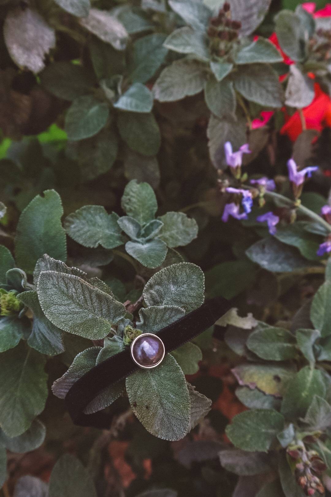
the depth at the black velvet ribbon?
24.4 centimetres.
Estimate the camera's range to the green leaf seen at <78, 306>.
24.7 centimetres.
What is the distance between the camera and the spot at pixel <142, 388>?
24.3 centimetres.
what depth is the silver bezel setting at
23.9 centimetres.
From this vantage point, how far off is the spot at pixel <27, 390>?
27.0 centimetres.
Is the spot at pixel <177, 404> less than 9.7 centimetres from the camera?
No.
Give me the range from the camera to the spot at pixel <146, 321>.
25.8 centimetres.
